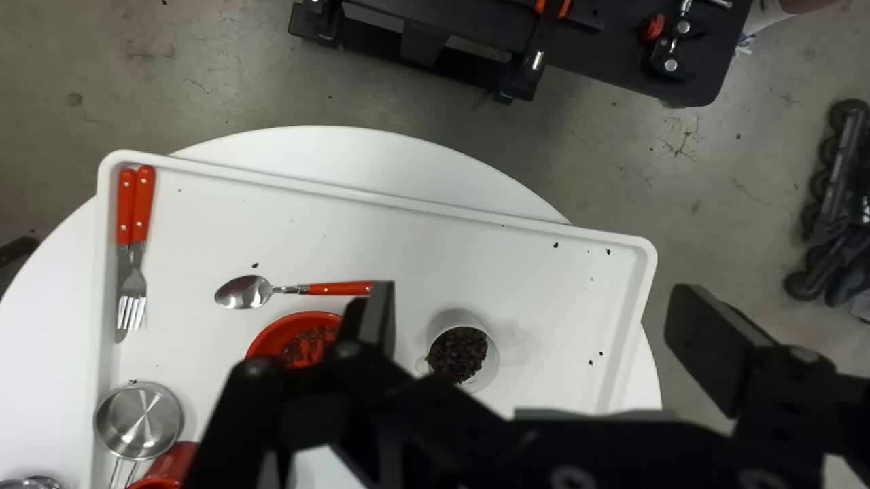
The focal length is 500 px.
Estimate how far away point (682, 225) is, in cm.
140.9
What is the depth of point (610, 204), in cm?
140.0
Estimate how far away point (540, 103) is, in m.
1.35
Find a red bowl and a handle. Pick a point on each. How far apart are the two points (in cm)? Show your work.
Red bowl: at (270, 345), depth ≈ 61.0 cm
Handle: at (146, 174), depth ≈ 56.8 cm
Offset across the image ≈ 24.0 cm
Depth offset = 61.0 − 56.8 = 4.2 cm
Total distance = √(offset across the image² + depth offset²) = √(24.0² + 4.2²) = 24.4 cm
